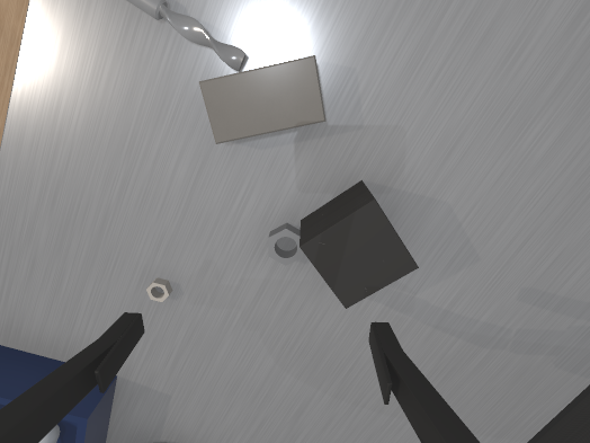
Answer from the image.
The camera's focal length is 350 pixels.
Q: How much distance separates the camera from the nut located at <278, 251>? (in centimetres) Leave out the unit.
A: 26.4
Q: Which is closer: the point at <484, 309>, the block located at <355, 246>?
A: block located at <355, 246>
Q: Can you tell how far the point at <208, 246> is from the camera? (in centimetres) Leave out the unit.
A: 27.2
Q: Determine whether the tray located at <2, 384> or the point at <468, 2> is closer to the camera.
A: point at <468, 2>
